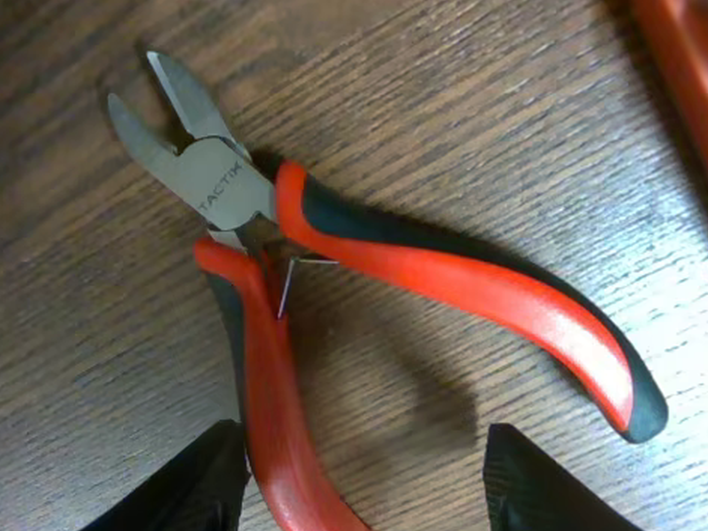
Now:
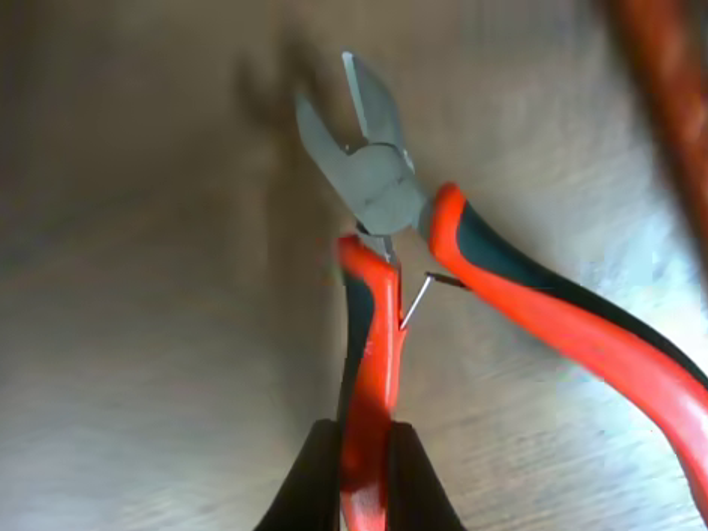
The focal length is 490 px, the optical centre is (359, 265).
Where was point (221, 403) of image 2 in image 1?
[153, 426]
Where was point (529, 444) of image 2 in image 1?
hidden
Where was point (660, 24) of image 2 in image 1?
out of view
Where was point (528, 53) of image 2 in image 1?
out of view
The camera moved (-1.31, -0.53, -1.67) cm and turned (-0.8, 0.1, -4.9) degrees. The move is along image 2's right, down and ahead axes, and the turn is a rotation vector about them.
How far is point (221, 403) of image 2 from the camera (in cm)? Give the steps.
Match in image 1: (153, 426)
Lens distortion: small
With the camera's turn undone = (153, 426) rotated by (0.8, -0.1, 4.9) degrees = (140, 400)
Shift in x = 140 − 221 = -81 px
Pixels from centre = 140 − 359 = -219 px
Depth = (focal length × move right − pixels from centre × move ahead) / shift = (490 × (-1.31) − (-219) × (-1.67)) / (-81) = (-641.9 − 365.73) / (-81) = -1007.63 / (-81) = 12.4 cm
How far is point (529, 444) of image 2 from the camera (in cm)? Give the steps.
Match in image 1: hidden, so can't triangulate
Depth by eye ≈ 12.1 cm
